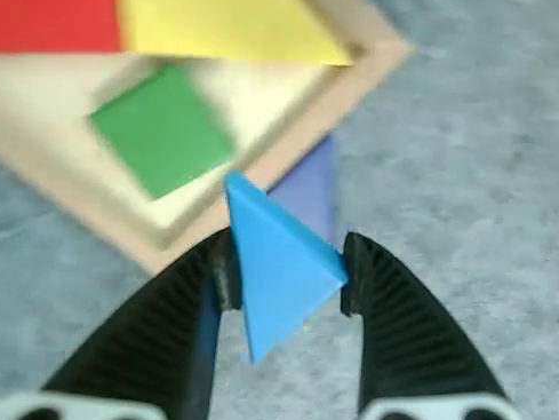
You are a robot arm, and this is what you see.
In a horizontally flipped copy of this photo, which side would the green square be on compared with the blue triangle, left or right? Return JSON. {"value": "right"}
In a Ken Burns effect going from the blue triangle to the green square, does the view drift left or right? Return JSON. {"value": "left"}
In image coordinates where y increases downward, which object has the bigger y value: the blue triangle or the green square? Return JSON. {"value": "the blue triangle"}
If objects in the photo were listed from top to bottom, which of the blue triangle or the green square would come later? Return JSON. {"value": "the blue triangle"}
